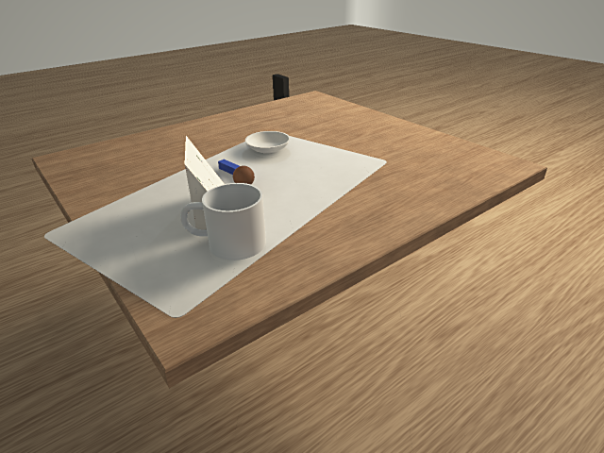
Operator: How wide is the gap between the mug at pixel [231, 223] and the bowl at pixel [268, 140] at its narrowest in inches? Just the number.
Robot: 11
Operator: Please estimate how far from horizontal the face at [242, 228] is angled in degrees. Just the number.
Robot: 90
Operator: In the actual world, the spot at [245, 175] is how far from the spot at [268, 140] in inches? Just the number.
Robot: 9
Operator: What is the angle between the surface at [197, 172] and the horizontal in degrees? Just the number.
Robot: 62
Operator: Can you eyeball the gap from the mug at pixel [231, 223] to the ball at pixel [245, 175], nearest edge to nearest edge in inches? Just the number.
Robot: 5
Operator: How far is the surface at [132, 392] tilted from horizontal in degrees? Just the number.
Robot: 0
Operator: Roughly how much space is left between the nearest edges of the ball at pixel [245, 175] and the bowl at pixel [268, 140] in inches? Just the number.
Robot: 4
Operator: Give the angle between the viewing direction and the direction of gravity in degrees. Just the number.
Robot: 57
